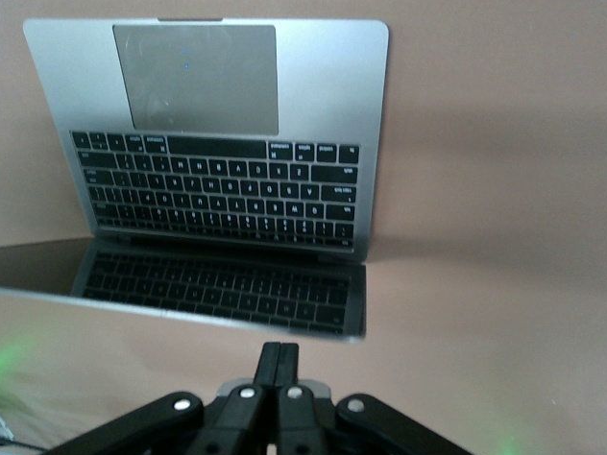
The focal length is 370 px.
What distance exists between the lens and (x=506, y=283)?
357 millimetres

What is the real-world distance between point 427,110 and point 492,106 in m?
0.048

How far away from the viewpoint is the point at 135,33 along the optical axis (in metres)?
0.302

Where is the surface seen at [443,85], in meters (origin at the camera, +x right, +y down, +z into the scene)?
(0.108, -0.110, 0.286)

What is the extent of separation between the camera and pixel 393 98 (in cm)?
29.7

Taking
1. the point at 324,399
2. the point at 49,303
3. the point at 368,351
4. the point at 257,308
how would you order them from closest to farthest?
the point at 324,399 → the point at 257,308 → the point at 368,351 → the point at 49,303

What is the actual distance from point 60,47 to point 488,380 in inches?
21.41

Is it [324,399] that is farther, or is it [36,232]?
[36,232]

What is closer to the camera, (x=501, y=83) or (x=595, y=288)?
(x=501, y=83)

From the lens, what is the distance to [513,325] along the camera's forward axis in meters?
0.379

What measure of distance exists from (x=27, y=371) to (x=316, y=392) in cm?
63.6

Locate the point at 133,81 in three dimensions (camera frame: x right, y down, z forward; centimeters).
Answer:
(-14.7, -12.6, 32.1)

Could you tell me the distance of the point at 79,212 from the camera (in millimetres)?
403

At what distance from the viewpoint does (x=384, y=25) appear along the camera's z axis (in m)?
0.268

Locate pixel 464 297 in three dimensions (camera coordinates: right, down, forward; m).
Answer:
(0.163, 0.070, 0.373)

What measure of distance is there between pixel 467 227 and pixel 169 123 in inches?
11.19

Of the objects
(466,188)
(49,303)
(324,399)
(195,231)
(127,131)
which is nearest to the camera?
(324,399)

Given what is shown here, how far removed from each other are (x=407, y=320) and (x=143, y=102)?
33.7cm

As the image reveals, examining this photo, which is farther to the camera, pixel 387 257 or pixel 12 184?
pixel 12 184

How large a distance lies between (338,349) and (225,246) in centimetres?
18.2

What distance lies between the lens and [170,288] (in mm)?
279

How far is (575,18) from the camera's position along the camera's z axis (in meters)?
0.252

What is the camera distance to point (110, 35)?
306mm
